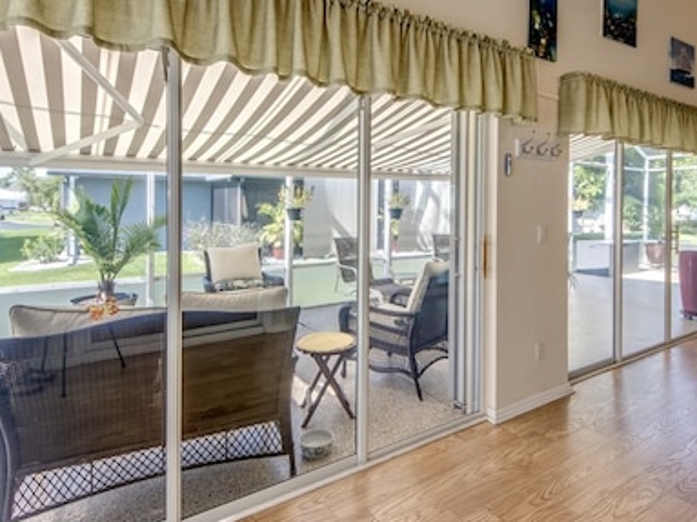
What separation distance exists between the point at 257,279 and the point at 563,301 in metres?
2.33

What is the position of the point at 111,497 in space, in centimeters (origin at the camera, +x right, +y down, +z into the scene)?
(-106, 107, 239)

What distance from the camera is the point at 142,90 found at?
2.07 metres

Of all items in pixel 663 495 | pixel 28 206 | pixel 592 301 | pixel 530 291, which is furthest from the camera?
pixel 592 301

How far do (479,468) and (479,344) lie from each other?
79 centimetres

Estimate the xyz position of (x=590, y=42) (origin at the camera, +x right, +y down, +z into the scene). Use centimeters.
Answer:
(190, -171, 325)

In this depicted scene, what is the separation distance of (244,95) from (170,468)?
1.74 m

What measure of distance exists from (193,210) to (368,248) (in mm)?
954

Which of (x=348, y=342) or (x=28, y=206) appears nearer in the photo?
(x=28, y=206)

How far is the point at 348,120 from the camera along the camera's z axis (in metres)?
2.53

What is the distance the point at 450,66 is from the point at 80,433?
2.50m

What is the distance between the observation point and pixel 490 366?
3124mm

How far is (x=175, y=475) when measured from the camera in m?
2.24

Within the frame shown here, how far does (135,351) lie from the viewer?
2.19 metres

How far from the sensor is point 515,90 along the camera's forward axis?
8.99 ft

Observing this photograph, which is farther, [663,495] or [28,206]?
[663,495]

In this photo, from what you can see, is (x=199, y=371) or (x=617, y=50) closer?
(x=199, y=371)

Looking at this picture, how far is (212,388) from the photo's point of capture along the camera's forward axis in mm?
2379

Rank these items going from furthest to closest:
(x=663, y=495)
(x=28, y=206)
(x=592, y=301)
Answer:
(x=592, y=301) → (x=663, y=495) → (x=28, y=206)

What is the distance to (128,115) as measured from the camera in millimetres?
2063

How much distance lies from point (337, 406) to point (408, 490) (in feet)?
2.13

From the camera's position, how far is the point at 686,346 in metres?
4.52

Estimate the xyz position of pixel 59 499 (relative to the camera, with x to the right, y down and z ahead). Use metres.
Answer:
(-1.21, 1.00, 2.25)
